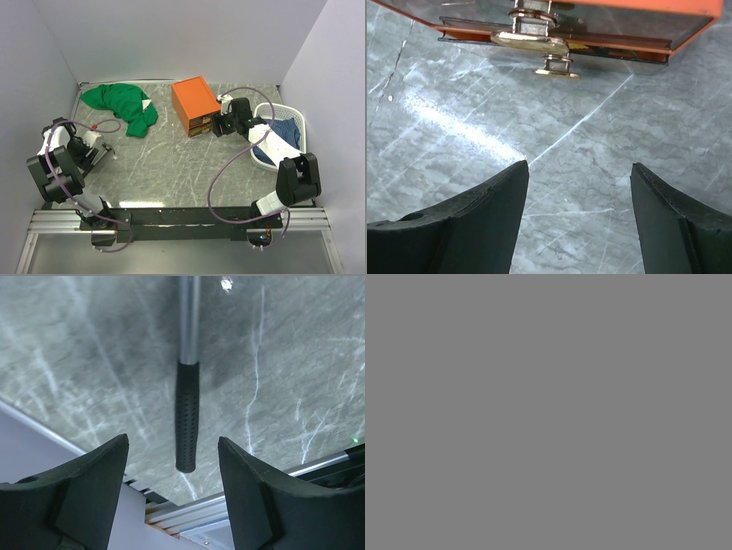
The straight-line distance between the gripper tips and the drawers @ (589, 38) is 0.081 m.
